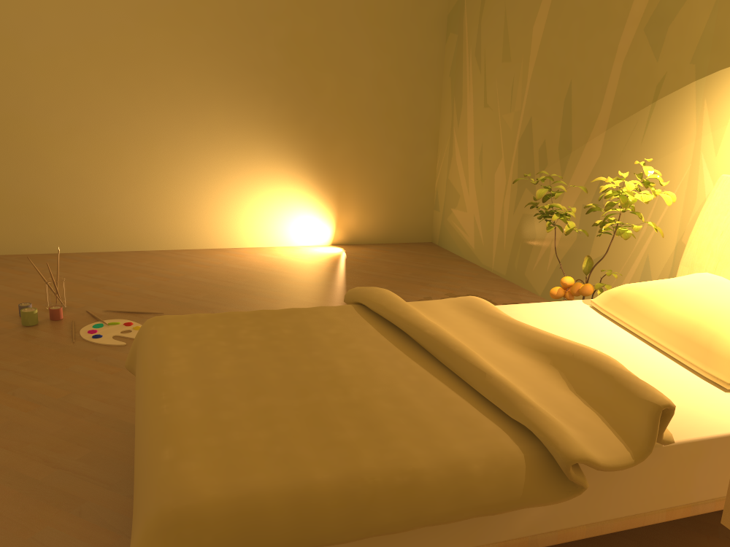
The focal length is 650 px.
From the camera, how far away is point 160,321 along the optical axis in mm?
2021

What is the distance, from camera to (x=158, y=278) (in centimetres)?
405

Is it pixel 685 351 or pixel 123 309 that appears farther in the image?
pixel 123 309

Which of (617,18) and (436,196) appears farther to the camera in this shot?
(436,196)

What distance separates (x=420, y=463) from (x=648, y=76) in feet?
8.41

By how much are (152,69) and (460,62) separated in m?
2.23

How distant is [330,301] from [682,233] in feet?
6.08

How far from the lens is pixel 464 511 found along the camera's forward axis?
4.10ft

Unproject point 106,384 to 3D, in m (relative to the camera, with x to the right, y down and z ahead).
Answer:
(-1.01, 0.44, 2.54)

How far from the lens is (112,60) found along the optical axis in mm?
4359

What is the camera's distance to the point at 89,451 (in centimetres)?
206

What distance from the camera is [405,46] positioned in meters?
4.99

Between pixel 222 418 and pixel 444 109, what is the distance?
4166 mm

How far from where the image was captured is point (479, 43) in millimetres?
4593

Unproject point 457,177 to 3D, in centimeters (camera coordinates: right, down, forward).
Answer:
(71, -74, 500)

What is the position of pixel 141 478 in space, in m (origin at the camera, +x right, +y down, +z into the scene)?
(-0.44, 0.40, 1.26)

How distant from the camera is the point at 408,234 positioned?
17.7 ft

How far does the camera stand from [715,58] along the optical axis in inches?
108

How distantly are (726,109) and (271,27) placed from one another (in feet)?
10.2

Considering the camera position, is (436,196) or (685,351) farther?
(436,196)

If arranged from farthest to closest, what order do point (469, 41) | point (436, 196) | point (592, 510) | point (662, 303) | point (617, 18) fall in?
point (436, 196), point (469, 41), point (617, 18), point (662, 303), point (592, 510)

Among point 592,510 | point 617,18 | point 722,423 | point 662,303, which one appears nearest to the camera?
point 592,510

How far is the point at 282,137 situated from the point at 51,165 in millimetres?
1606
